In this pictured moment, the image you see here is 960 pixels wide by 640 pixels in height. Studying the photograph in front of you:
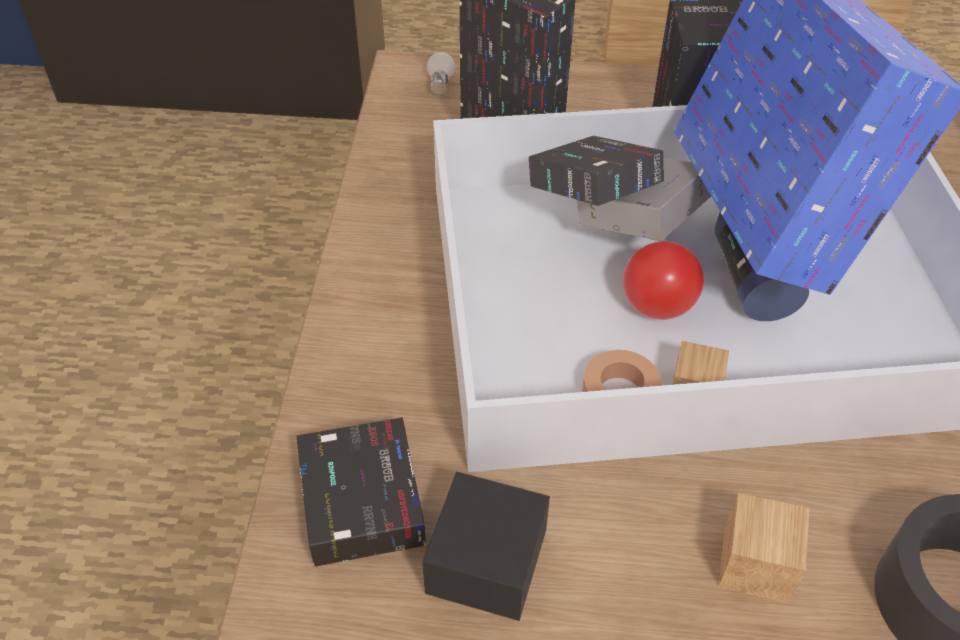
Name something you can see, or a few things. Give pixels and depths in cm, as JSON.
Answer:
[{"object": "box", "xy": [651, 205], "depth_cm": 75.9}]

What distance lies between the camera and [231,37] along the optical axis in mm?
2332

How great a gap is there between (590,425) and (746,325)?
189mm

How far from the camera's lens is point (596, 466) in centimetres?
70.2

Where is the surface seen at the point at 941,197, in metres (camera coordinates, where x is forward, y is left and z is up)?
(0.793, -0.366, 0.097)

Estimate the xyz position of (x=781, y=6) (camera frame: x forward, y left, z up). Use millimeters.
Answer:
(716, -216, 225)

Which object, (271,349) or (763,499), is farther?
(271,349)

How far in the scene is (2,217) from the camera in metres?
2.25

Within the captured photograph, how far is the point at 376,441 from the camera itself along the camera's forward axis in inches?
26.78

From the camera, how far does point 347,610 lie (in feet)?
2.07

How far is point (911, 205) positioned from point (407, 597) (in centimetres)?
53.2

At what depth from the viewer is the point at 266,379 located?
1948mm

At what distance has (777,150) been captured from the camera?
0.68 meters

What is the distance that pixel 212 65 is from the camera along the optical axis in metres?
2.40

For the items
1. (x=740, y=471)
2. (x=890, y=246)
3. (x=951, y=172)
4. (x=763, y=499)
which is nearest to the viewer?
(x=763, y=499)

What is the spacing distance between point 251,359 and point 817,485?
4.790ft

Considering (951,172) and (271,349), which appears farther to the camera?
(271,349)

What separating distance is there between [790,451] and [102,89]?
7.269 ft
